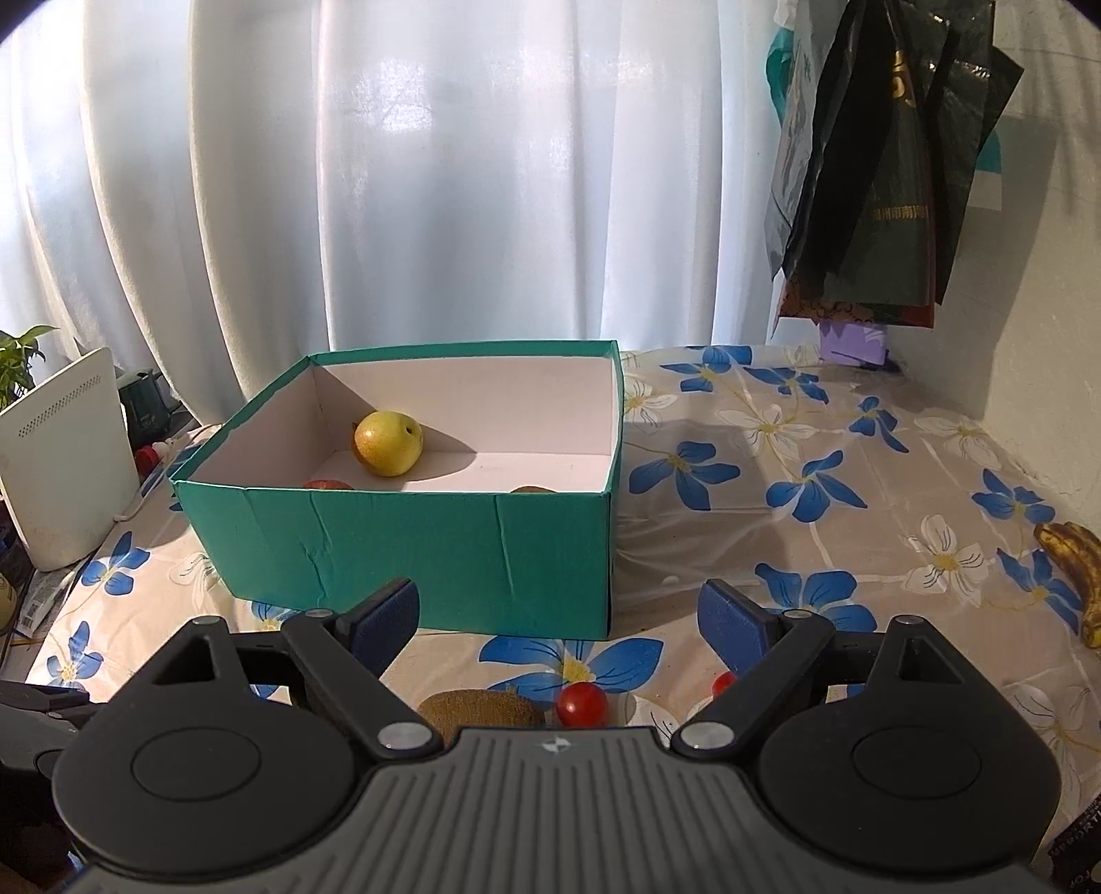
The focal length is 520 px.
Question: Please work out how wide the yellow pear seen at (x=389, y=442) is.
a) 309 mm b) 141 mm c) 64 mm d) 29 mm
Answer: c

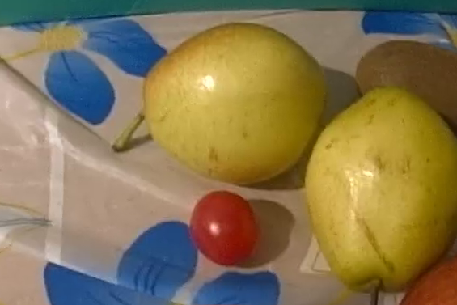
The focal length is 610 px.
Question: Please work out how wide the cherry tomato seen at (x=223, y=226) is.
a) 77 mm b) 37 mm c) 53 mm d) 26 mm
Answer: d

